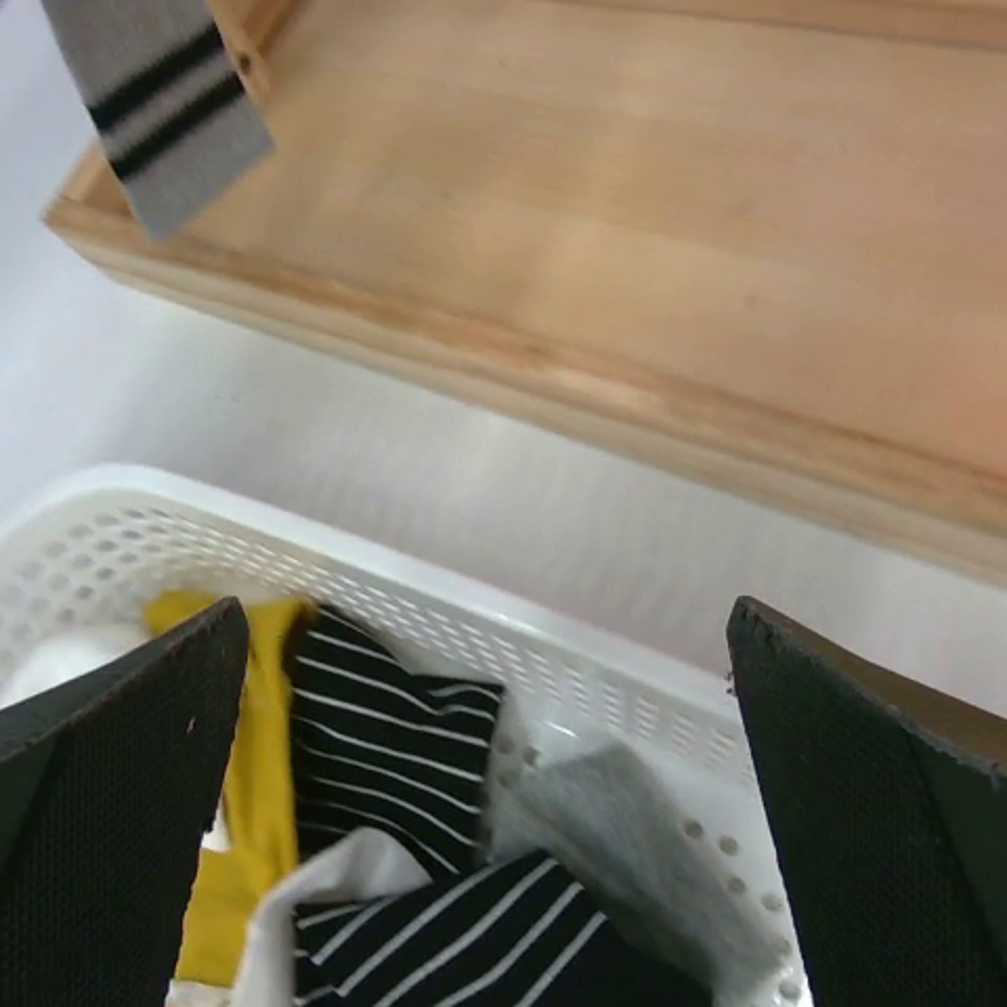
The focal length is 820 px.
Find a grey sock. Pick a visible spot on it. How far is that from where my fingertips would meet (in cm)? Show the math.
Where the fingertips would meet: at (484, 620), depth ≈ 14.9 cm
Grey sock: at (598, 812), depth ≈ 26.7 cm
Ahead = object depth − fingertip depth = 26.7 − 14.9 = 11.8 cm
Right of the fingertips ≈ 3.6 cm
Down from the fingertips ≈ 8.0 cm
Distance = √(ahead² + right² + down²) = √(11.8² + 3.6² + 8.0²) = 14.7 cm
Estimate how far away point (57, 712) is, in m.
0.094
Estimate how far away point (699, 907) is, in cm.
25.4
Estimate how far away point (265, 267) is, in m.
0.349
